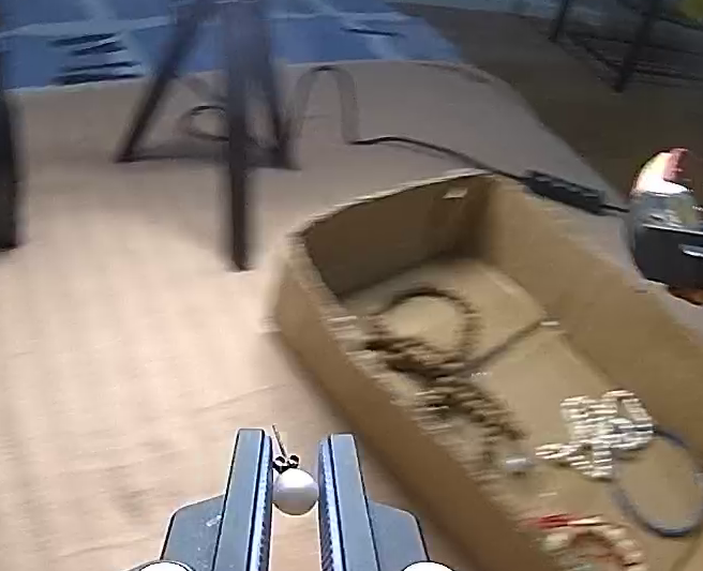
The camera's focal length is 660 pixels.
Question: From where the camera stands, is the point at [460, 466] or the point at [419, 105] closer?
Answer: the point at [460, 466]

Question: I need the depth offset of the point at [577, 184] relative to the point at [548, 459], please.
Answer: about 21.2 centimetres

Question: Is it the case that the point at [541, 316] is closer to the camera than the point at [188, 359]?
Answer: no

